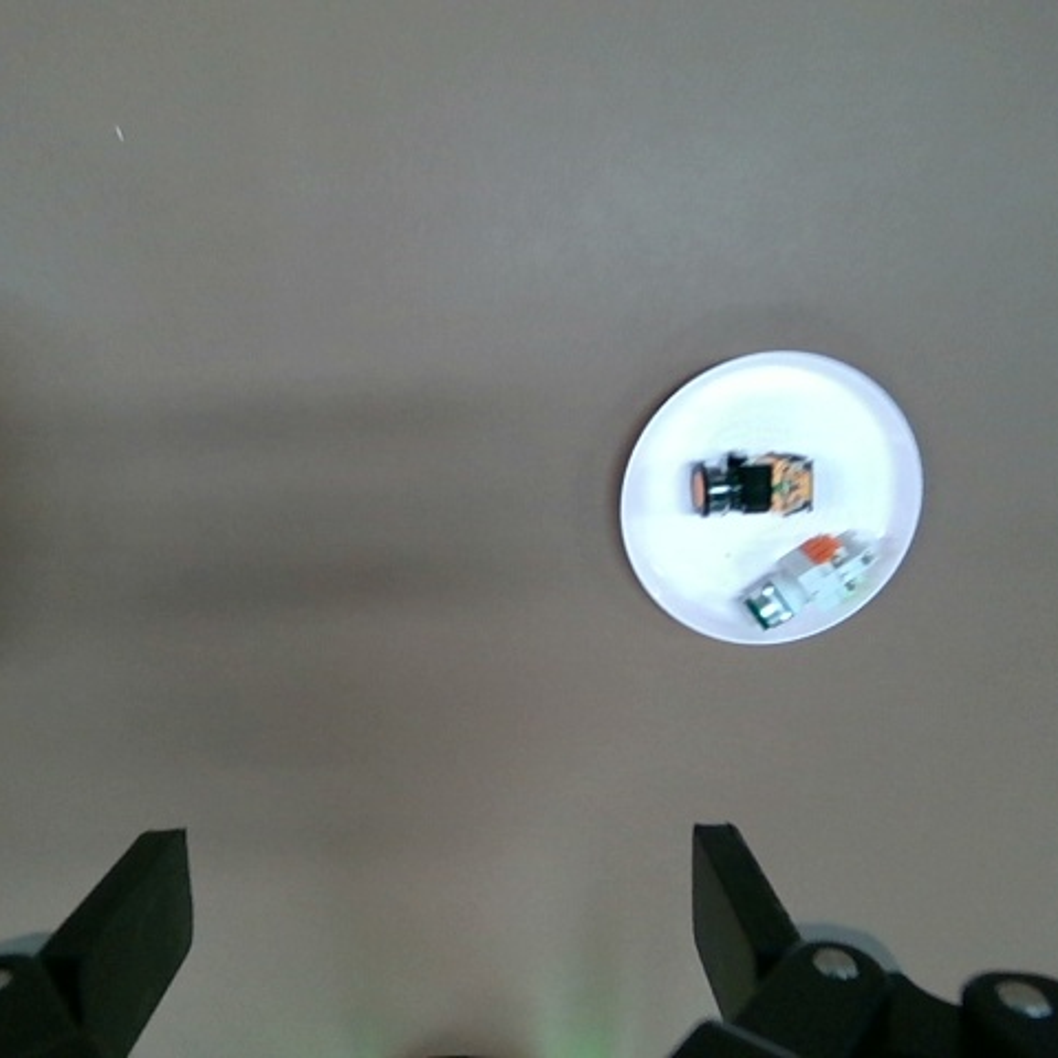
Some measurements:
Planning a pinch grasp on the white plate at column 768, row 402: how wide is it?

~18.8 centimeters.

